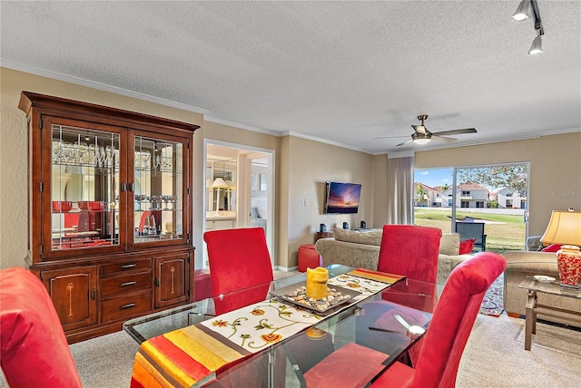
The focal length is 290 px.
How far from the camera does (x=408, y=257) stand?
2547 millimetres

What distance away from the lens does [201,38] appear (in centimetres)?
222

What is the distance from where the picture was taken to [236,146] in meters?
4.80

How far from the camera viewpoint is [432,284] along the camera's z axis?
7.74ft

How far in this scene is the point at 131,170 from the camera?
2.95 m

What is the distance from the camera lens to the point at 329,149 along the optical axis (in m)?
6.21

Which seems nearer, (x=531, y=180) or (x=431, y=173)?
(x=531, y=180)

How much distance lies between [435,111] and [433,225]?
369cm

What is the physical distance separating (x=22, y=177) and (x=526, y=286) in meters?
4.69

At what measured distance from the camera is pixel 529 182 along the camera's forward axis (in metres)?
5.39

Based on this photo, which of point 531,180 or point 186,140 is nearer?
point 186,140

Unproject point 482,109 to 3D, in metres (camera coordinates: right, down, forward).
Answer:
(2.52, -1.11, 3.86)

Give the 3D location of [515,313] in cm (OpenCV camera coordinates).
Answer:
(245, 130, 321)

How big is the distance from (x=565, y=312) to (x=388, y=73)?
260 cm

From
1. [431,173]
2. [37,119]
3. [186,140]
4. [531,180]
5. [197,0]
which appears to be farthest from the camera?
[431,173]

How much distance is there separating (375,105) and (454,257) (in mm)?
2043

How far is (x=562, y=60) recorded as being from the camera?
248 cm

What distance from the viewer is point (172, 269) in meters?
3.15

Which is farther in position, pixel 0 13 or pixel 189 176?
pixel 189 176

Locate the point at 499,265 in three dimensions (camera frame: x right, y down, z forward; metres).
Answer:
(0.73, 0.25, 1.03)

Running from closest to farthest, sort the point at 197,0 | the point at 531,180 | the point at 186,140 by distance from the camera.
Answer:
the point at 197,0
the point at 186,140
the point at 531,180

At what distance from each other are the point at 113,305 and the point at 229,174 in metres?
4.75

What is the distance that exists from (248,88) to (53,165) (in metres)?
1.96
